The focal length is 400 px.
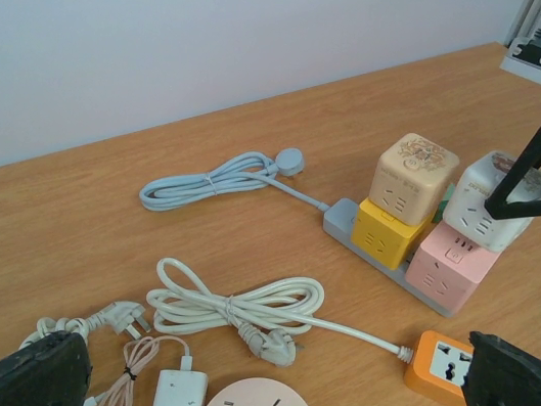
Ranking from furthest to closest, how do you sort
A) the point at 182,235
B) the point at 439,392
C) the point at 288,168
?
the point at 288,168
the point at 182,235
the point at 439,392

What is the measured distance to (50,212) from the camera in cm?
50.6

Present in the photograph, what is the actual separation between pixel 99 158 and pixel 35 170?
0.088 metres

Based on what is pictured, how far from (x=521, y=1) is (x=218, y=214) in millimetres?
712

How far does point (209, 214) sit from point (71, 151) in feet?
0.803

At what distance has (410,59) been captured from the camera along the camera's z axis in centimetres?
74.6

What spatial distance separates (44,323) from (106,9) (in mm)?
363

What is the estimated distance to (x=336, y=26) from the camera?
631mm

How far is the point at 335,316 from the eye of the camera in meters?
0.410

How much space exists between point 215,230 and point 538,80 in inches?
13.71

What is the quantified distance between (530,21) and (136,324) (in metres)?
0.878

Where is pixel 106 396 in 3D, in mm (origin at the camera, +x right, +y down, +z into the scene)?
(-140, 166, 336)

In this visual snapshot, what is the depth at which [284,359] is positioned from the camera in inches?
13.98

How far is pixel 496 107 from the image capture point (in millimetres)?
648

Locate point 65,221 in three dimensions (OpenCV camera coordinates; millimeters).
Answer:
(-255, 23, 496)

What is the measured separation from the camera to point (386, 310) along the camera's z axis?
0.414 metres

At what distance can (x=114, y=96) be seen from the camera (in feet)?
1.849

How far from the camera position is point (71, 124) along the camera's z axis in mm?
568

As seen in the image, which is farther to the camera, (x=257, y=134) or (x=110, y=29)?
(x=257, y=134)

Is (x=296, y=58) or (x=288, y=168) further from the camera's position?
(x=296, y=58)

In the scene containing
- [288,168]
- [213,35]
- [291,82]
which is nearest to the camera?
[288,168]

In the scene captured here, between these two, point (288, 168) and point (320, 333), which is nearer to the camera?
point (320, 333)

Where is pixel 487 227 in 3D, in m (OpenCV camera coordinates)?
(0.176, 0.020, 0.322)
